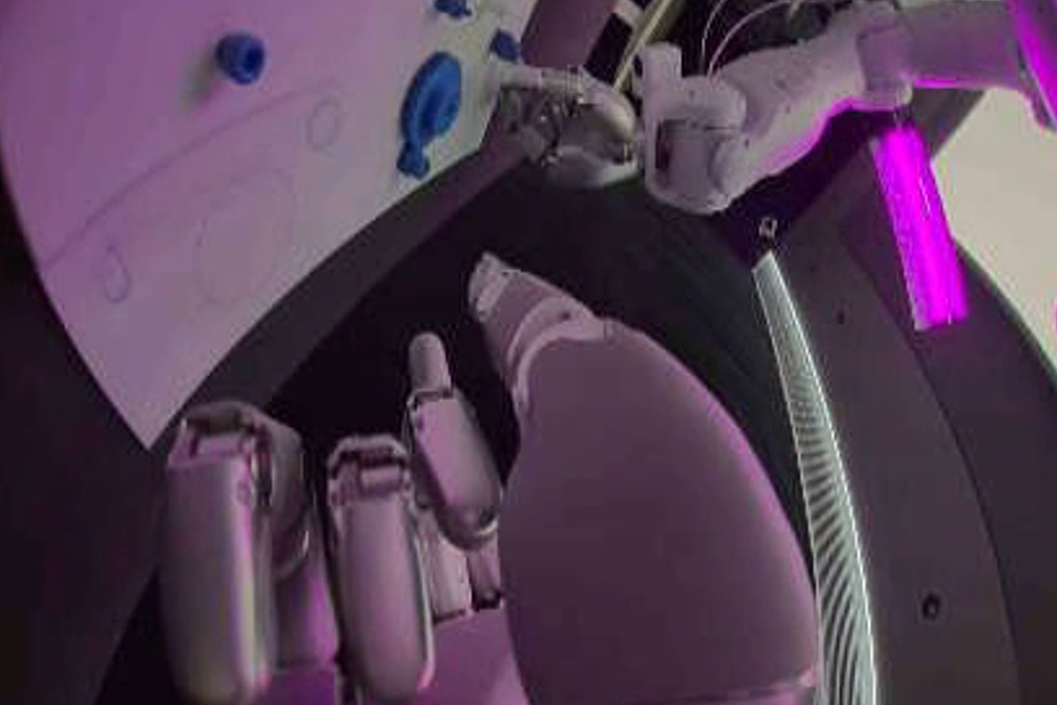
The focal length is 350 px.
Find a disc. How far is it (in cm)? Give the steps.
Position in the image: (426, 102)
Endpoints: (412, 173), (446, 54)
Apparent size = sqrt((446 - 412)^2 + (173 - 54)^2) = 124 px
Real size: about 7.6 cm
Distance = focal length * real size / apparent size = 350 * 7.6 / 124 = 21.5 cm
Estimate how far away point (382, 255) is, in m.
0.32
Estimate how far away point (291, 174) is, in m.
0.14
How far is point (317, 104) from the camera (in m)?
0.13
